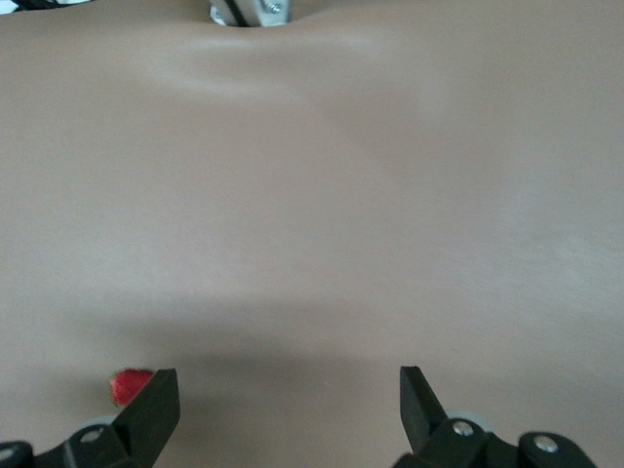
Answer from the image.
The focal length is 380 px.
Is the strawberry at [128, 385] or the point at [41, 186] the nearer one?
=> the strawberry at [128, 385]
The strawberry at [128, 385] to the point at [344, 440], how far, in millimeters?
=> 193 mm
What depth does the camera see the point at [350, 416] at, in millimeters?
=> 299 mm
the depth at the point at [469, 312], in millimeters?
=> 297 mm
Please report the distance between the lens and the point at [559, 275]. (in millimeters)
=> 289 mm
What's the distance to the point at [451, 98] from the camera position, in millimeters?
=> 326 mm
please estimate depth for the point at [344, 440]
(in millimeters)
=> 296 mm
